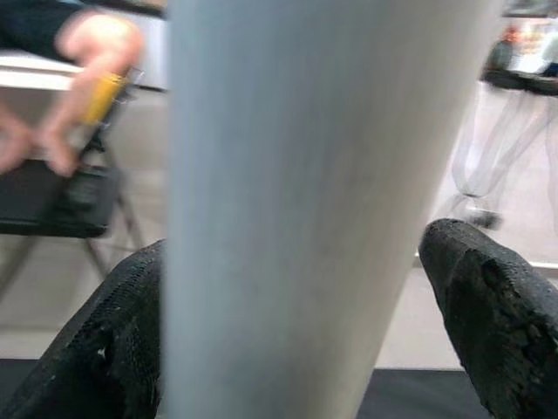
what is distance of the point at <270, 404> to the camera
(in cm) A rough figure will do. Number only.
6

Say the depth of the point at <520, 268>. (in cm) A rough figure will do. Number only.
7

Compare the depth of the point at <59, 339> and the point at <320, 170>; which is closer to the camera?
point at <320, 170>

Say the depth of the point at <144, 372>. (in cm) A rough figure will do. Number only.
7

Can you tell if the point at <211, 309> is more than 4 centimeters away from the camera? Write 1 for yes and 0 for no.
1

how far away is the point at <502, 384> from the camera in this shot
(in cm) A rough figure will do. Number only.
6

